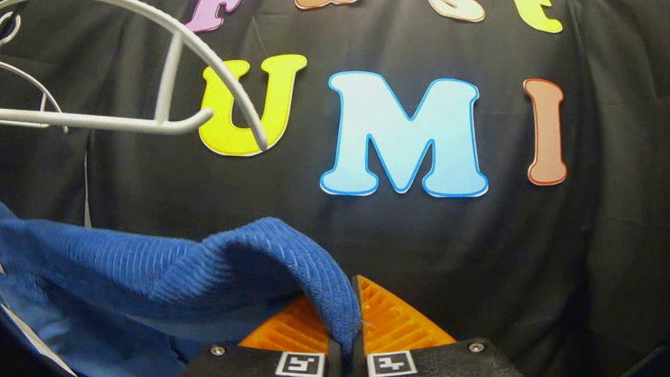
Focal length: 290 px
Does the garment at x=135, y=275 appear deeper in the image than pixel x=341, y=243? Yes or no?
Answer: no
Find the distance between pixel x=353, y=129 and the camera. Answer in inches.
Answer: 22.7 inches
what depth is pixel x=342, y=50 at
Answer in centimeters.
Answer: 61.5 centimeters
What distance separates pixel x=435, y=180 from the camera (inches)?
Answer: 21.3 inches
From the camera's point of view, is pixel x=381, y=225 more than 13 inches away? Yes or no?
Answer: yes
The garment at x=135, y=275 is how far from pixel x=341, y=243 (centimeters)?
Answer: 49.2 centimeters
